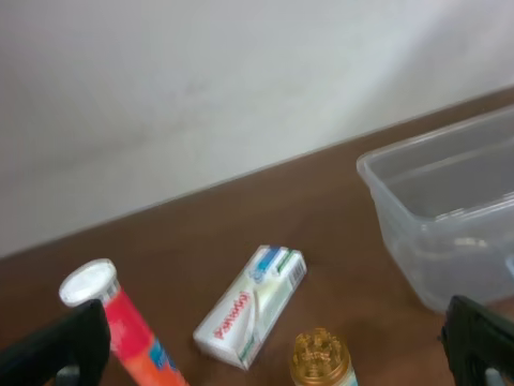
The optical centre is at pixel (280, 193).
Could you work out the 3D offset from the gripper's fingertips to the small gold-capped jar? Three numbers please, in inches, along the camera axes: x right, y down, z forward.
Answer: 1.0, 2.7, 4.6
